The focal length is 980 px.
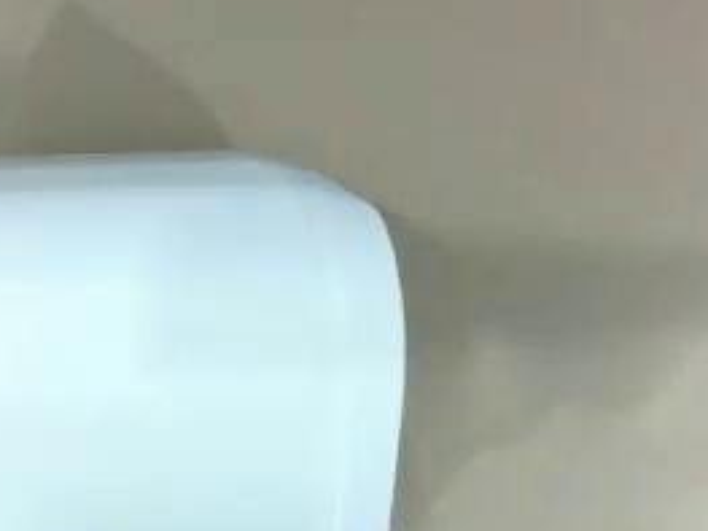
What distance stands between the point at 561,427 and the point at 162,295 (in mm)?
96

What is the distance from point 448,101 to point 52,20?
0.06 m

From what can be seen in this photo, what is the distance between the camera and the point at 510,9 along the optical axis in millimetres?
148

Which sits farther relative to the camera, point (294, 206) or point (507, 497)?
point (507, 497)

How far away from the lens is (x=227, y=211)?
97 millimetres

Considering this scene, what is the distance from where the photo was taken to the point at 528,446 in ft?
0.54

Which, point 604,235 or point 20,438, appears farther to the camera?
point 604,235

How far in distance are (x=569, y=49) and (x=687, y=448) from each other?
0.08 meters

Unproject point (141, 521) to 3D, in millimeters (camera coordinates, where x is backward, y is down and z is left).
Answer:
(-89, 24, 20)

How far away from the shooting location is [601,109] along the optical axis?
155 mm

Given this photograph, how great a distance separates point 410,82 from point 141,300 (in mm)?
71

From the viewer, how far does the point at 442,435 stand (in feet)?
0.53

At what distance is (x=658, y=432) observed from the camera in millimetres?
171

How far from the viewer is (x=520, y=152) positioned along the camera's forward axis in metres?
0.15

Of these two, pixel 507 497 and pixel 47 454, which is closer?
pixel 47 454

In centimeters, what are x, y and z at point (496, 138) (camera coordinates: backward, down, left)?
(-15.1, -2.0, -2.2)

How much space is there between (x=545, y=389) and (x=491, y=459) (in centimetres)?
1.5

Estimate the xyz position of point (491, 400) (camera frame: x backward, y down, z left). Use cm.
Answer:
(-16.1, 2.2, -2.3)

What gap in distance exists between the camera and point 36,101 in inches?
5.28

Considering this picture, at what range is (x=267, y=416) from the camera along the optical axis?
90 mm
